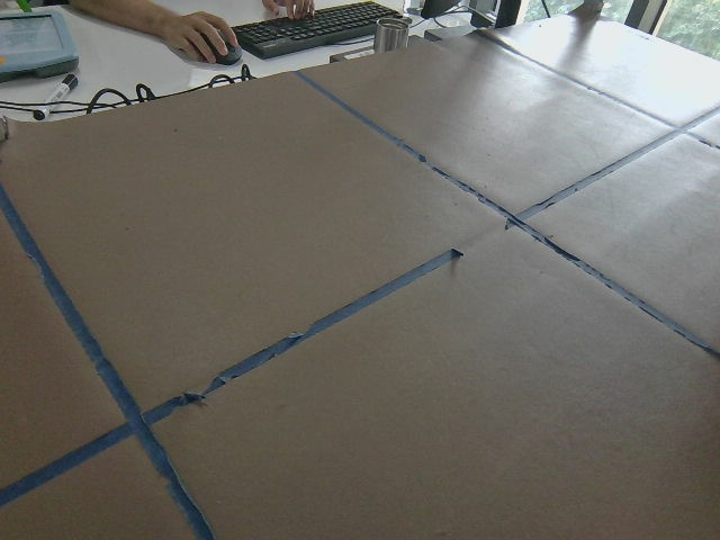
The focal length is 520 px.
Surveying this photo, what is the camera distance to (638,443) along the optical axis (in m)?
0.360

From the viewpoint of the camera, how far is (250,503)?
0.302 meters

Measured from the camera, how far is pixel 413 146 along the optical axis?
625 millimetres

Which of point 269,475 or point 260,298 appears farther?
point 260,298

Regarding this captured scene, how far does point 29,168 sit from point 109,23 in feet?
2.171

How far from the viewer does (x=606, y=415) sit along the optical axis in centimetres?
37.4

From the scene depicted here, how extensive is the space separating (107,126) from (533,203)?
1.567 ft

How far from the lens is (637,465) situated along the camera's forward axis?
0.347 meters

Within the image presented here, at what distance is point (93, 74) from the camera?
856 millimetres

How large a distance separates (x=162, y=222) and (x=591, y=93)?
0.674 m

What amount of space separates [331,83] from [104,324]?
48.3 centimetres

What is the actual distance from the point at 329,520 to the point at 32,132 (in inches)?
20.20

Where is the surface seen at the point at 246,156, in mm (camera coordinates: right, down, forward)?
(-124, -126, 570)

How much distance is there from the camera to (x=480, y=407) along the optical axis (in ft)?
1.204

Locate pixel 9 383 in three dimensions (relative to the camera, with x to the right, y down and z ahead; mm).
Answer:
(-230, 72, 341)

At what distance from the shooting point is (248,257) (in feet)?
1.490

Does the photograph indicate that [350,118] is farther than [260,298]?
Yes

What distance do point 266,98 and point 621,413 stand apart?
1.777 feet

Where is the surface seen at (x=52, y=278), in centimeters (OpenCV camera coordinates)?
(-24.2, 0.4, 41.1)

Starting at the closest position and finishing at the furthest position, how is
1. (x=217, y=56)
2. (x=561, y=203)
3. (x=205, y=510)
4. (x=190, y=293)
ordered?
1. (x=205, y=510)
2. (x=190, y=293)
3. (x=561, y=203)
4. (x=217, y=56)

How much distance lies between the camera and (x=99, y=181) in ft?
1.667

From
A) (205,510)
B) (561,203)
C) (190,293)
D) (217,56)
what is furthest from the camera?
(217,56)

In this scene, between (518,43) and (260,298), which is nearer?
(260,298)
